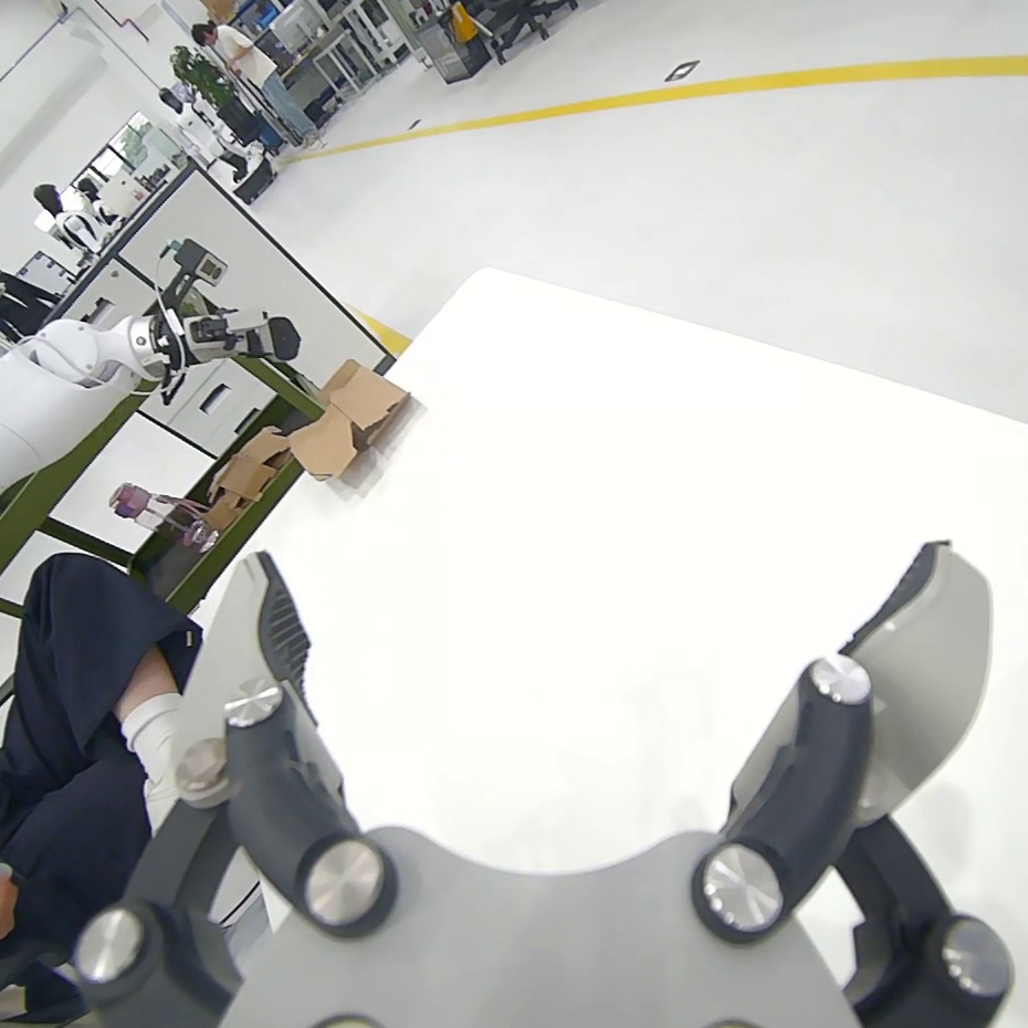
Query: Would a gripper nudging the carton @ [245, 475] straight to the image's vertical midline push it left or right?
A. right
B. left
Result: A.
Query: The carton @ [245, 475] would fall on which page of a book spread, left or right, if the image is printed as-is?
A. right
B. left
Result: B.
Query: To move the cardboard @ [358, 398] toward the middle of the image, do I slide it right or left?
A. right
B. left
Result: A.
